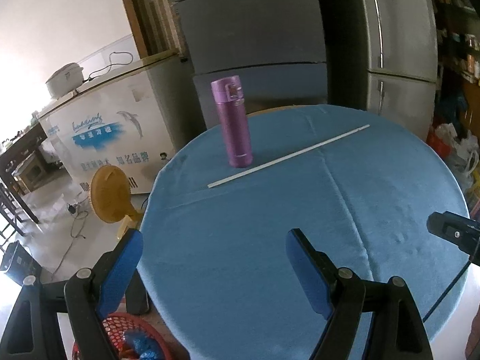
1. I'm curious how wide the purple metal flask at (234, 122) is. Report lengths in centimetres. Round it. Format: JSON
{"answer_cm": 6}
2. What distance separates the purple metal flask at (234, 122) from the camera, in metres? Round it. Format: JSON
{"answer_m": 0.44}
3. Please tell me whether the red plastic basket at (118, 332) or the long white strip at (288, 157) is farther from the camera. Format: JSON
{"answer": "long white strip"}
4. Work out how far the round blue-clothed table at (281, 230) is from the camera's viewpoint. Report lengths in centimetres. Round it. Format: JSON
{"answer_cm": 35}
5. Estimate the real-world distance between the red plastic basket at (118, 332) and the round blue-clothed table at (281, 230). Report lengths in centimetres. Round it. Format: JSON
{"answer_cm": 41}
